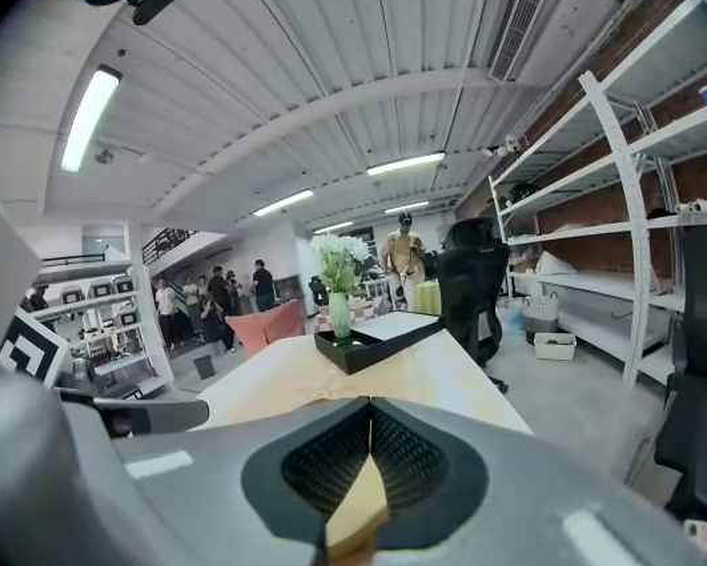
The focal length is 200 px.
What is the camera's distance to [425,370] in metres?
0.314

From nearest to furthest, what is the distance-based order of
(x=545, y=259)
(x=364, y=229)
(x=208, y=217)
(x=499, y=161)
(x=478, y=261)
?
(x=478, y=261)
(x=545, y=259)
(x=499, y=161)
(x=208, y=217)
(x=364, y=229)

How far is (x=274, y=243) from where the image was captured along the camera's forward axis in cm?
510.3

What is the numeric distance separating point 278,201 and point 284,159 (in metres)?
0.757

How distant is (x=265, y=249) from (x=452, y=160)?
15.826 ft

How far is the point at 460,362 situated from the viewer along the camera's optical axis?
307mm

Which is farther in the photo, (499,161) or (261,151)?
(499,161)

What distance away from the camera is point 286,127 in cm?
186.2

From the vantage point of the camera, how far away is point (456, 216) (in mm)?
5115

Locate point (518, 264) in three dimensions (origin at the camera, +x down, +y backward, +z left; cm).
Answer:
(-27.8, -213.5, -213.3)

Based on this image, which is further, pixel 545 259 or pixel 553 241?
pixel 553 241

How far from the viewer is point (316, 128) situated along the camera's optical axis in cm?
222.7

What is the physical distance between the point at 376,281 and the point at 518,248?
2.661m

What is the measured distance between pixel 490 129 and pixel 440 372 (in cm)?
387.7

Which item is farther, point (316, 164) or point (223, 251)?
point (223, 251)

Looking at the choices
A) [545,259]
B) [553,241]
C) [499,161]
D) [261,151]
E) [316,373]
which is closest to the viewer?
[316,373]

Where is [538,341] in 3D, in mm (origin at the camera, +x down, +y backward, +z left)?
(488, -1290, -1597)

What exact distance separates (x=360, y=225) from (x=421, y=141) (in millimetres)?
2852

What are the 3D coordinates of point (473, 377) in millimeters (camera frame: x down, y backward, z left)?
(143, -255, -182)

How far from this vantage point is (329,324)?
179.3 cm

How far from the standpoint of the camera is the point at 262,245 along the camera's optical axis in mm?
5172

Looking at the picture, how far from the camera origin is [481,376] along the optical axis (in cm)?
25.0

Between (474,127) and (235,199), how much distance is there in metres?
4.297
